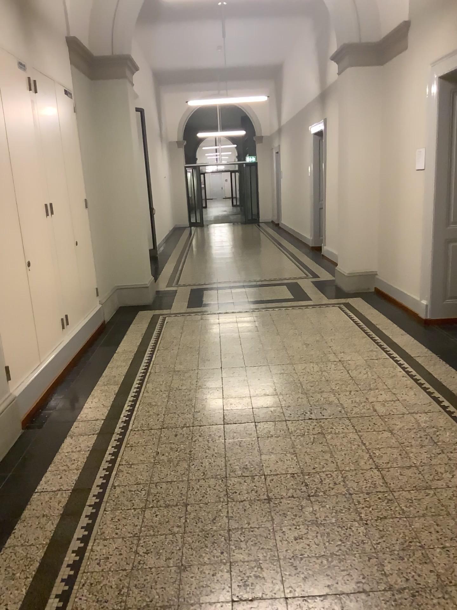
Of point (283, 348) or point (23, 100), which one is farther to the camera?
point (283, 348)

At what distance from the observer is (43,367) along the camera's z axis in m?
3.72

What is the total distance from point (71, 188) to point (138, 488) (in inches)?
129

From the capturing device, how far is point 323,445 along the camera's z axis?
2893 millimetres

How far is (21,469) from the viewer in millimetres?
2838

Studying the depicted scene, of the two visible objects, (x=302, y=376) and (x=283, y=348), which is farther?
(x=283, y=348)

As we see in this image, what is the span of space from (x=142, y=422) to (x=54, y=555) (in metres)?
1.20

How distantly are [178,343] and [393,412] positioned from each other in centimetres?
216

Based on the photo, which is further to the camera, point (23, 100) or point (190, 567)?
point (23, 100)

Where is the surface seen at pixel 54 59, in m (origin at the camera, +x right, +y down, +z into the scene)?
(-1.59, -2.19, 4.65)

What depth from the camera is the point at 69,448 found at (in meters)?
3.01

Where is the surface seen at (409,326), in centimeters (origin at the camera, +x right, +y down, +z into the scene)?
(178, 28, 495)

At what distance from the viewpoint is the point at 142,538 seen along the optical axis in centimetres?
222

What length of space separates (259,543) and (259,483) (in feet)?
1.41

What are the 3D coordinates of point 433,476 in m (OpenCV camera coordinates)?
(1.03, 0.89, 2.54)

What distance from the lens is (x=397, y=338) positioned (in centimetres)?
462

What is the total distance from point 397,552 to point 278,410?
140cm

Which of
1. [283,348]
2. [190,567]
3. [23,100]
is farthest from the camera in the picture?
[283,348]

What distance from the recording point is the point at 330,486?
2.51m

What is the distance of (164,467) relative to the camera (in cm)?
278

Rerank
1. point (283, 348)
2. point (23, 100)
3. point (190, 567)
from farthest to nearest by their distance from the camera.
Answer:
point (283, 348) > point (23, 100) > point (190, 567)

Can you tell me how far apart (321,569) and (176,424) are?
4.78 feet

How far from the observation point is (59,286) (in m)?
4.41
